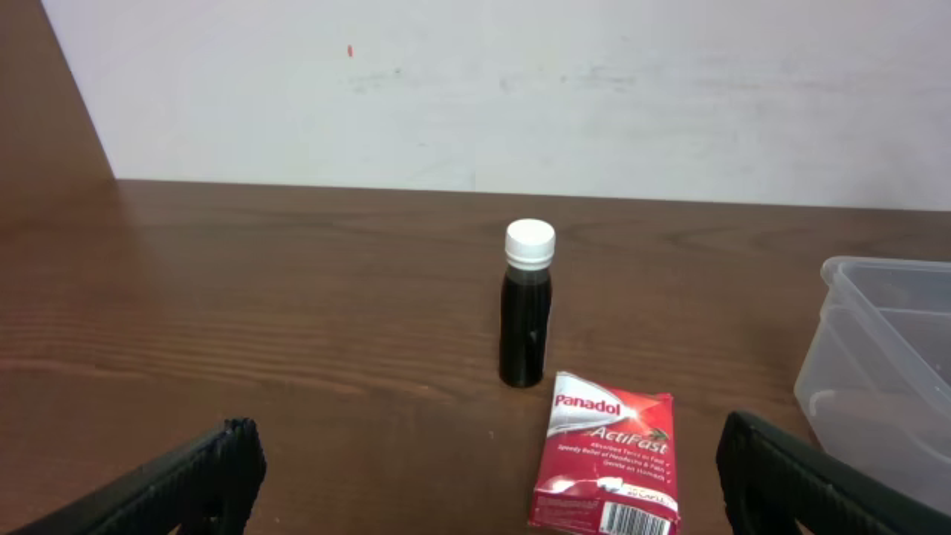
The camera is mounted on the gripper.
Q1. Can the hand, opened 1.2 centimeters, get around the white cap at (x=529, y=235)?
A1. no

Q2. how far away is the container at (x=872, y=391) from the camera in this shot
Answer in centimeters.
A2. around 24.9 centimeters

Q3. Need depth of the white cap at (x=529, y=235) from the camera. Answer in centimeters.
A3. around 28.7 centimeters

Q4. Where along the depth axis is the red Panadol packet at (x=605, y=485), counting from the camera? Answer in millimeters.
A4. around 232 millimeters

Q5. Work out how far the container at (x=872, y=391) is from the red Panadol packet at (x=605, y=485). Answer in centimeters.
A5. around 15.1 centimeters

